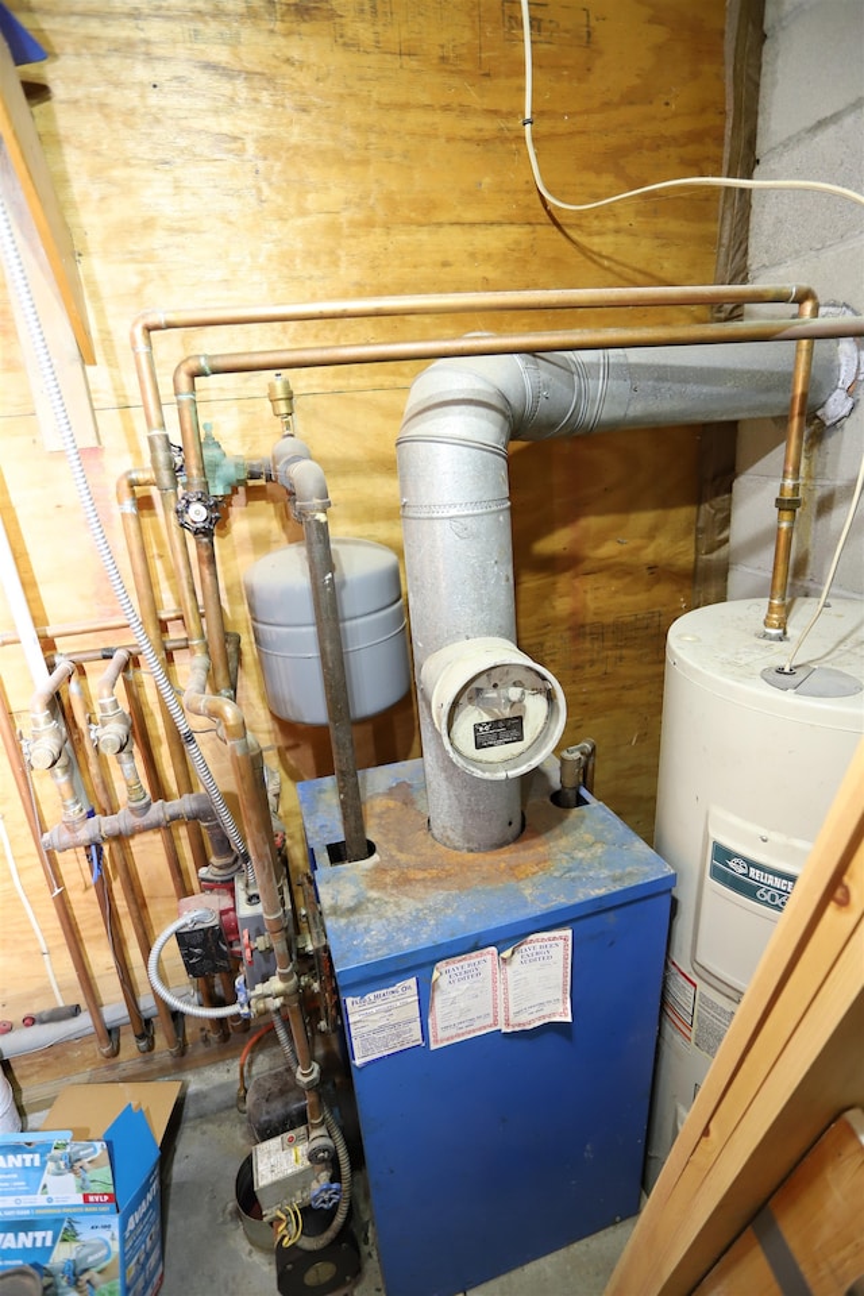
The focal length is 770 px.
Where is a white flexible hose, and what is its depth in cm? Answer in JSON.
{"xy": [161, 984], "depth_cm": 138.1}
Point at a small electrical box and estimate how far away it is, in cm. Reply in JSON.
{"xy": [282, 1171], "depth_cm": 127.3}
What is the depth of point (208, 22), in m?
1.191
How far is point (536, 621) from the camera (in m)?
1.657
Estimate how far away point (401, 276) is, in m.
1.370
